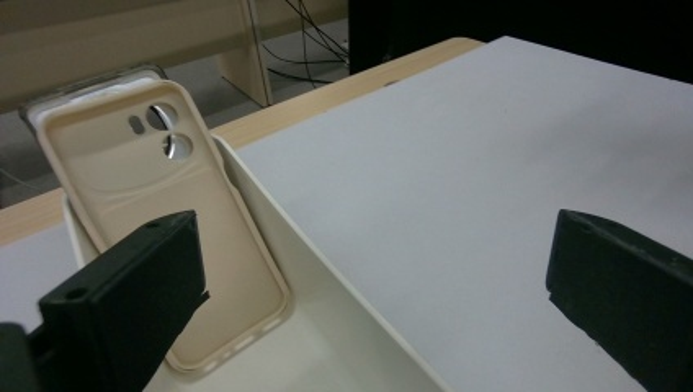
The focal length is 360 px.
Operator: Please tell me the depth of the beige phone case at (x=187, y=193) as seen from the camera.
Robot: about 8.8 inches
Operator: Please tell me the depth of the long white bin at (x=327, y=278) as seen from the camera.
Robot: about 6.4 inches
Operator: Please tell me the depth of the point at (x=143, y=26) as seen from the camera.
Robot: about 52.8 inches
Operator: Please tell me the depth of the point at (x=170, y=175) as seen from the camera.
Robot: about 8.7 inches
Operator: Please tell me the depth of the point at (x=312, y=281) as seen from the camera.
Robot: about 7.3 inches
Operator: Please tell me the depth of the point at (x=530, y=360) as seen from the camera.
Robot: about 8.6 inches
Operator: What is the depth value of the point at (x=208, y=337)?
Robot: about 8.7 inches
